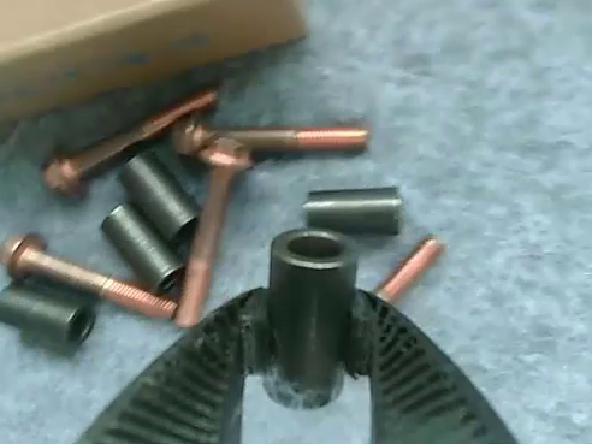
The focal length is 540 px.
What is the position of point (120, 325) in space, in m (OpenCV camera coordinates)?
(-0.071, 0.042, 0.229)

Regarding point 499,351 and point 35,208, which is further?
point 35,208

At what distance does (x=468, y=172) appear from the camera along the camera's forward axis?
7.74 inches

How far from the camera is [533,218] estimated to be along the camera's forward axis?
0.627ft

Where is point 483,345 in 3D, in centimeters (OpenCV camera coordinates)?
(6.8, 4.5, 19.6)

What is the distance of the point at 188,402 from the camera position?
3.62 inches

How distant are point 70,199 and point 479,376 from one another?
0.583ft

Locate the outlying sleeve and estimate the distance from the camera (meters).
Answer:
(353, 209), 0.196 meters

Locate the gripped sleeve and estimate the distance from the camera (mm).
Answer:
[313,273], 107 mm

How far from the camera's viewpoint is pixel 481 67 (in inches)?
7.68

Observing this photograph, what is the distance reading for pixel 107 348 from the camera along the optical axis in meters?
0.231

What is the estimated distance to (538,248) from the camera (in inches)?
7.52

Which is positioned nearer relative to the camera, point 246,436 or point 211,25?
point 211,25

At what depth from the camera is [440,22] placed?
0.198 metres

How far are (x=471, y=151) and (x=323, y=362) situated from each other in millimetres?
115

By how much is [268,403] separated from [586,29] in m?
0.183

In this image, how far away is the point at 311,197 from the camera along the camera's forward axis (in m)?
0.202

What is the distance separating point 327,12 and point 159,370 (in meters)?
0.158
